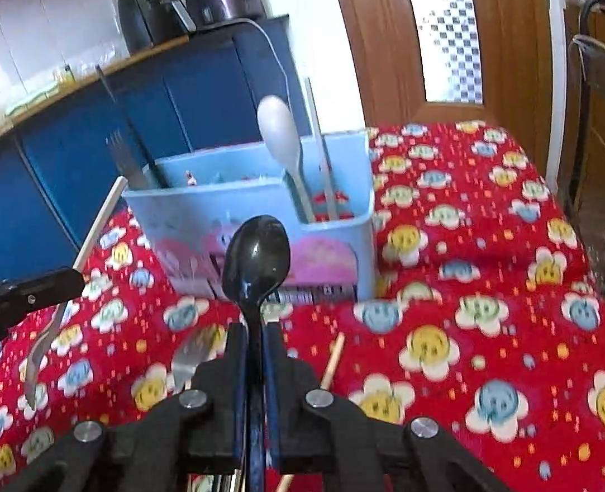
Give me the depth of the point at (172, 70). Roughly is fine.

Around 87 cm

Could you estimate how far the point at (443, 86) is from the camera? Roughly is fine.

Around 123 cm

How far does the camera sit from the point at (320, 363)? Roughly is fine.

Around 22 cm

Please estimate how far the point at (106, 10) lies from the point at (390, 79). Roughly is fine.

Around 125 cm

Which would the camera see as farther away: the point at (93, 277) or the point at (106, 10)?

The point at (106, 10)

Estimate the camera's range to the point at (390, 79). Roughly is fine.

Around 130 cm

